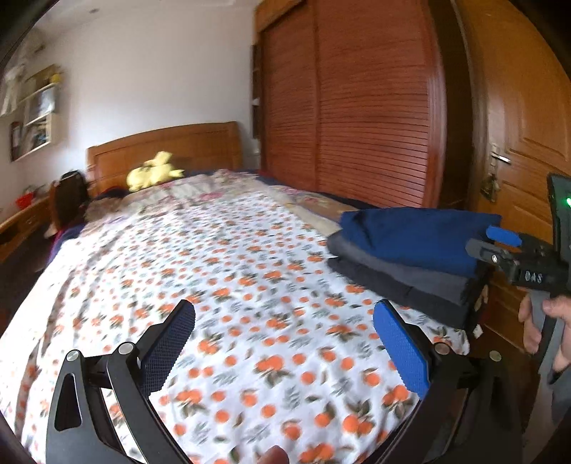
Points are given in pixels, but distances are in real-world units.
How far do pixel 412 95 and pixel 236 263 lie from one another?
0.863m

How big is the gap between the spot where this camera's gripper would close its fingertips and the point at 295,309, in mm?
335

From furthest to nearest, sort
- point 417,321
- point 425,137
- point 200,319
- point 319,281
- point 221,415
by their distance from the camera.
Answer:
point 425,137
point 319,281
point 200,319
point 417,321
point 221,415

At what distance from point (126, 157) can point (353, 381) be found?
210.2 cm

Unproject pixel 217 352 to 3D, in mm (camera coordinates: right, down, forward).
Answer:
(-116, 192, 331)

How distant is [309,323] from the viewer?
40.0 cm

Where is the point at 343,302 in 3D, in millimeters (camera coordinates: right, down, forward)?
(130, 135, 455)

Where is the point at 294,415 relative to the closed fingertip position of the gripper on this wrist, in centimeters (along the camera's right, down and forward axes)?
(1.4, 19.9, 9.4)

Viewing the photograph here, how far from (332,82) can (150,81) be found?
1665 mm

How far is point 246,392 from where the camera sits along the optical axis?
0.857 ft

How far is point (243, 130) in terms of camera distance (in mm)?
1999

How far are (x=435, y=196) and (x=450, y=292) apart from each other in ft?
1.637

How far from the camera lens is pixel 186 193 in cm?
140.3

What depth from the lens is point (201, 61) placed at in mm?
1476

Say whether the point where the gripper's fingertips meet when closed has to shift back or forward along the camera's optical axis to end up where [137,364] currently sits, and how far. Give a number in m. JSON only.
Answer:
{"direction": "back", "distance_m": 0.071}

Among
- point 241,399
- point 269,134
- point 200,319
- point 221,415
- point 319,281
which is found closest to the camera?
point 221,415

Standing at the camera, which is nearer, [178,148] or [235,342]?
[235,342]

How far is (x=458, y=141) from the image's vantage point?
0.624 metres

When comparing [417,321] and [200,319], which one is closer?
[417,321]

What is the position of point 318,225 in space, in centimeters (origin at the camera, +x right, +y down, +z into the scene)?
(12.0, -5.3, 76.4)

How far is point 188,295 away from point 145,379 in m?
0.472

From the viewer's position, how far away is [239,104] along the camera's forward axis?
6.108 feet

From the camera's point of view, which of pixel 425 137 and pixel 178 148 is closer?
pixel 425 137

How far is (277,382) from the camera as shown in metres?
0.276

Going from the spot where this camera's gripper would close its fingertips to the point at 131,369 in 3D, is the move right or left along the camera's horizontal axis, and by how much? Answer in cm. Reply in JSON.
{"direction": "left", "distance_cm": 5.5}

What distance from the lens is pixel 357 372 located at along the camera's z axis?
0.896 feet

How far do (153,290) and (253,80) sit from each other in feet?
7.033
